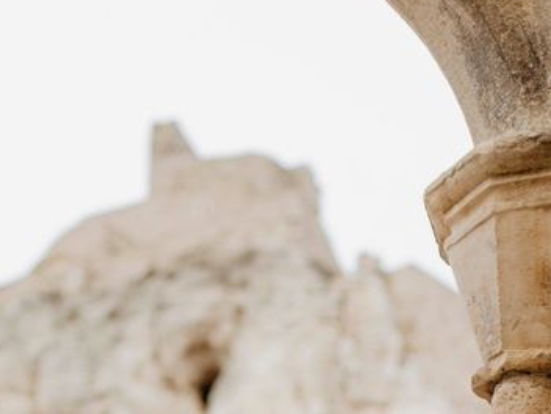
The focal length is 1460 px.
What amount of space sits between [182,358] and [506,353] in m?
22.9

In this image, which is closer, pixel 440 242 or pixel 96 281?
pixel 440 242

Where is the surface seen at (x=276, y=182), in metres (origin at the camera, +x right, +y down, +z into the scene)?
(0.02, -0.51, 30.92)

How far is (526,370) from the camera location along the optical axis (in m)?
3.03

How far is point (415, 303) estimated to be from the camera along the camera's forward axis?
26.9m

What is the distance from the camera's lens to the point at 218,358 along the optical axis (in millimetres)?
25689

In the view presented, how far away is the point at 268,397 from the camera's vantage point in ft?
78.6

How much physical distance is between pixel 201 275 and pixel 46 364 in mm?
3347

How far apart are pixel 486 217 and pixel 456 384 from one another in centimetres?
2214

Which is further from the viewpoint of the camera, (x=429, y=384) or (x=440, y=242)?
(x=429, y=384)

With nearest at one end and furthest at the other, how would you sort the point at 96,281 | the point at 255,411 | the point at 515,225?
the point at 515,225
the point at 255,411
the point at 96,281

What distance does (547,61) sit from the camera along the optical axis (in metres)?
3.38

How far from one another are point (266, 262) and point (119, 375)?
3599 millimetres

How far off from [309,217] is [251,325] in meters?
4.69

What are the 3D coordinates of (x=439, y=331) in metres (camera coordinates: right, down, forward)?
(2.94, 2.24, 26.42)

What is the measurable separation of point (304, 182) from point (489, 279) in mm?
28661

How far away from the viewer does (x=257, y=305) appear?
84.2ft

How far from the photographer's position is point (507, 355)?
3.04 meters

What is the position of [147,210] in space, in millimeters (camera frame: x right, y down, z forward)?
(-2787, 85, 31881)

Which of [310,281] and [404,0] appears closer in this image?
[404,0]

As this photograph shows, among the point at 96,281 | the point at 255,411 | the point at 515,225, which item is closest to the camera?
the point at 515,225

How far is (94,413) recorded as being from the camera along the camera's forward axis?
24.3 meters

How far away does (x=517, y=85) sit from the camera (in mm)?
3393
